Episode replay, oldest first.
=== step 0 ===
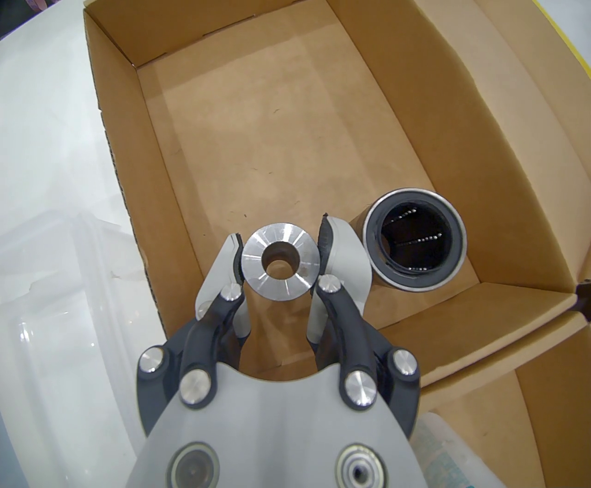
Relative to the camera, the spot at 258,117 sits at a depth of 19.3 centimeters.
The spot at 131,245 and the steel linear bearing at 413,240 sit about 16.7 centimeters from each other.
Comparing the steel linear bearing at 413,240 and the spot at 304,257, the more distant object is the steel linear bearing at 413,240.
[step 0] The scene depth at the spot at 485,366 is 9.9 centimeters.
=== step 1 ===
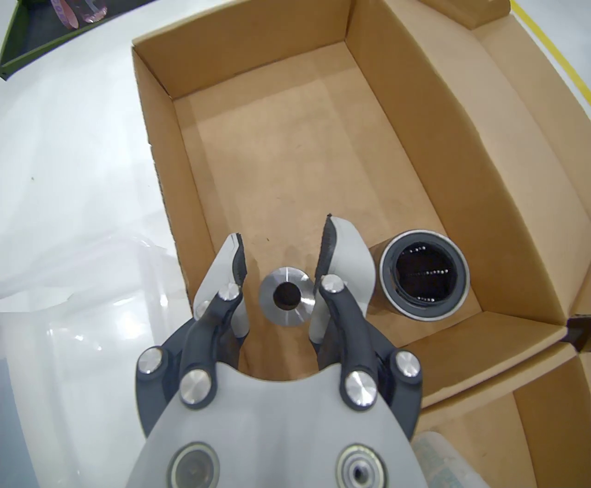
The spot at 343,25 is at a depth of 21.6 centimeters.
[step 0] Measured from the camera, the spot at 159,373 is 6.5 centimeters away.
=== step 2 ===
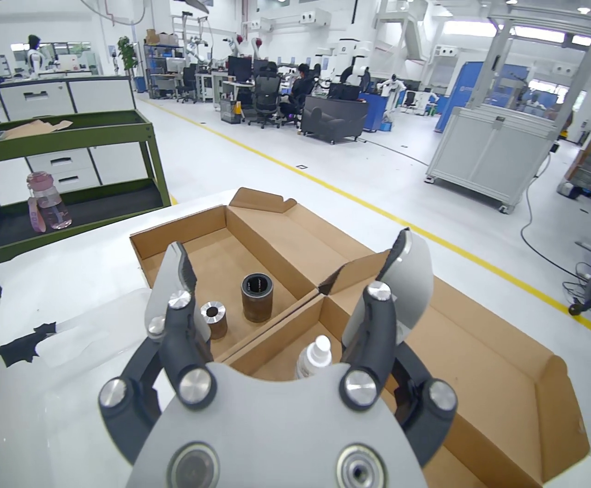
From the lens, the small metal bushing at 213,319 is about 32.6 centimeters away.
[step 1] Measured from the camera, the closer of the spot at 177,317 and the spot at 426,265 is the spot at 426,265.
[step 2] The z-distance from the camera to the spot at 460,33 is 572.3 centimeters.
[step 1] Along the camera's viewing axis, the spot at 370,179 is 20.4 centimeters out.
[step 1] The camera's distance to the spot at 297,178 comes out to 21.0 centimeters.
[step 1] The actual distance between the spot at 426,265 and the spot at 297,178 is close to 13.1 centimeters.
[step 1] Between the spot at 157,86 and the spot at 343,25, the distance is 19.9 centimeters.
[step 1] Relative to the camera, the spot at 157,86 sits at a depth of 20.5 centimeters.
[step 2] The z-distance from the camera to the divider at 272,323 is 30.9 centimeters.
